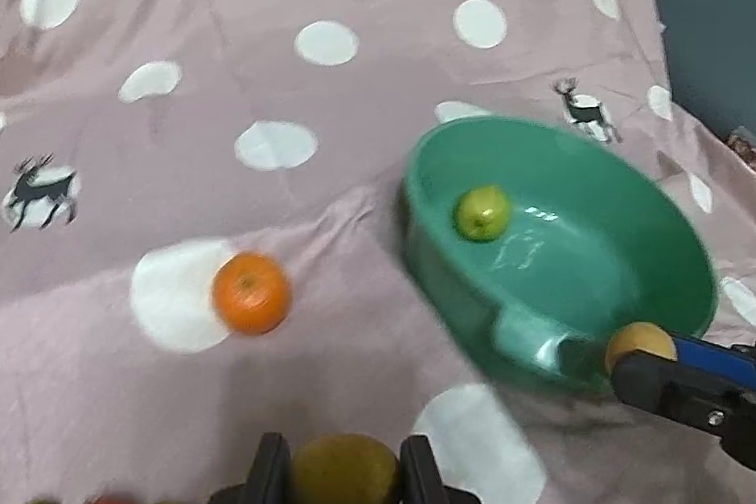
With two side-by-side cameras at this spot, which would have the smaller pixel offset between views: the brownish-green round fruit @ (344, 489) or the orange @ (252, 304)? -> the orange
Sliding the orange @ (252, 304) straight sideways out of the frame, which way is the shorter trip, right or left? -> left
